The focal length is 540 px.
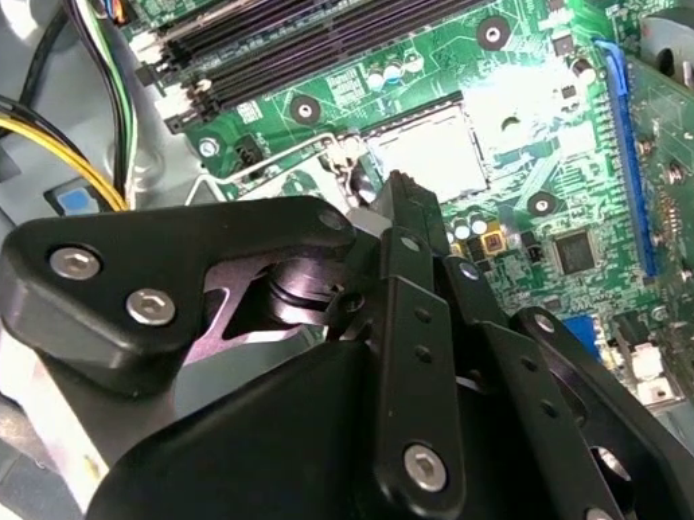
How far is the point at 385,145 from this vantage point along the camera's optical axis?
8.14 inches

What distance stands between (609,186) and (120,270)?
20.1cm

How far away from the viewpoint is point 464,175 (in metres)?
0.212

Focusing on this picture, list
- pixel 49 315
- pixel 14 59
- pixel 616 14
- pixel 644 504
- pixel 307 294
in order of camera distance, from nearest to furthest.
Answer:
pixel 49 315
pixel 644 504
pixel 307 294
pixel 616 14
pixel 14 59

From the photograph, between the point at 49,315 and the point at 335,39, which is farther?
the point at 335,39

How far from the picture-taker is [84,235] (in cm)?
8.0

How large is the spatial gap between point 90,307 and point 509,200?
0.612 ft

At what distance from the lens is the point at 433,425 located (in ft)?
0.237

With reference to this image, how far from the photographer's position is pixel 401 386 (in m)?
0.076

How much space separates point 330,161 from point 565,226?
0.106 m

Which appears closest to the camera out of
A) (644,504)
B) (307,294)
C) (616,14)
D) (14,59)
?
(644,504)

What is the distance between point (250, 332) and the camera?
0.109 metres

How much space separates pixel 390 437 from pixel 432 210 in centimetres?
9.7

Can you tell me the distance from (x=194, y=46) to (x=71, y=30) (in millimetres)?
56

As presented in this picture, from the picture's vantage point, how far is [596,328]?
25.5 cm

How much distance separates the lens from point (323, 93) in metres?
0.202

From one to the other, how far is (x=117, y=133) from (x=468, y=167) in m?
0.138

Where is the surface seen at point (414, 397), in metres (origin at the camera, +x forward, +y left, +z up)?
(0.075, -0.010, -0.019)

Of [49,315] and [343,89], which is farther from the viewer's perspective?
[343,89]

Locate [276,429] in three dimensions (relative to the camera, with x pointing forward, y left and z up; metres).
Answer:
(0.069, 0.009, -0.022)

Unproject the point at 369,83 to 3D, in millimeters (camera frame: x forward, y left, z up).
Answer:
(191, -8, 64)

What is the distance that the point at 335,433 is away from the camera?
0.239 ft

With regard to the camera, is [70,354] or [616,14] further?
[616,14]
